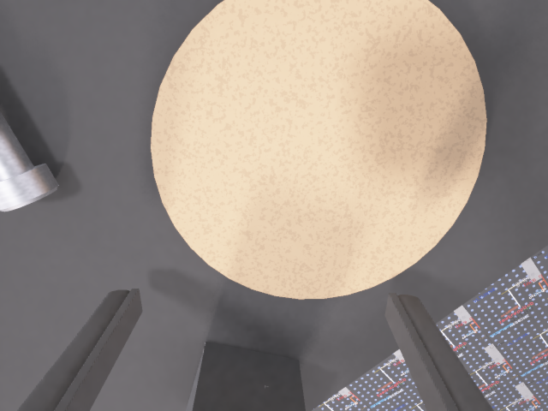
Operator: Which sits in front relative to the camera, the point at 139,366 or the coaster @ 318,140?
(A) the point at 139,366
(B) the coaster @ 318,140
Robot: B
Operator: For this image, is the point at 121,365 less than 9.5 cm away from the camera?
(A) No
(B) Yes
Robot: A
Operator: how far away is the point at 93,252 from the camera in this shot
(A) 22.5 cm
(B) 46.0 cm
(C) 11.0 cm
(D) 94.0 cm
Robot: C
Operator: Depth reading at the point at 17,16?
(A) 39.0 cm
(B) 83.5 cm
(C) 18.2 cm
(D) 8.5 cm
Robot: D
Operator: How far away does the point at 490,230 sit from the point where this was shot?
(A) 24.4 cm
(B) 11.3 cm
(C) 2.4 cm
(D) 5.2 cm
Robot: B
